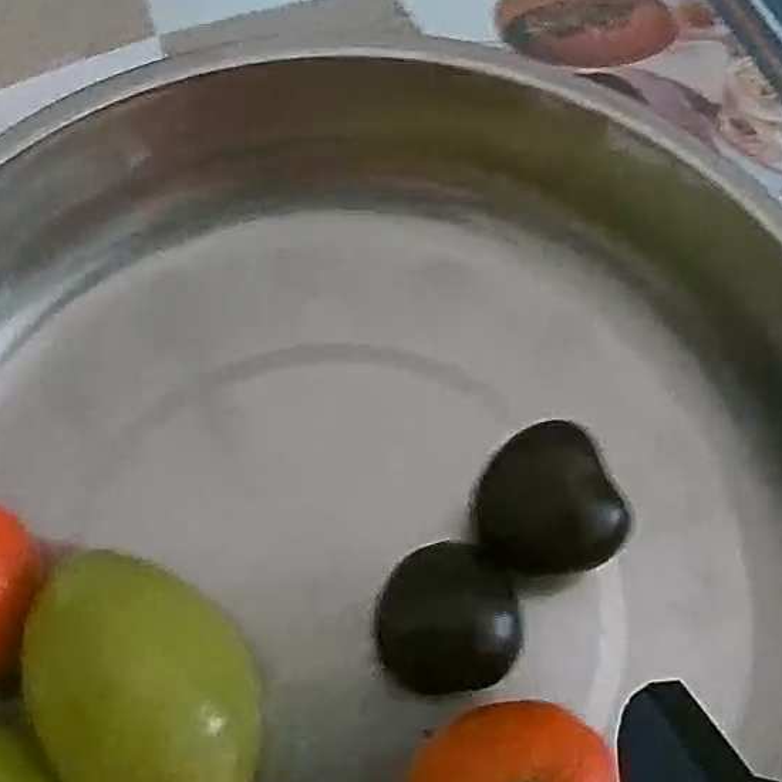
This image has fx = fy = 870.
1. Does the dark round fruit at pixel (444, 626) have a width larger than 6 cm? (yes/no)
no
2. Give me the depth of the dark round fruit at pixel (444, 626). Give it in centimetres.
14 cm
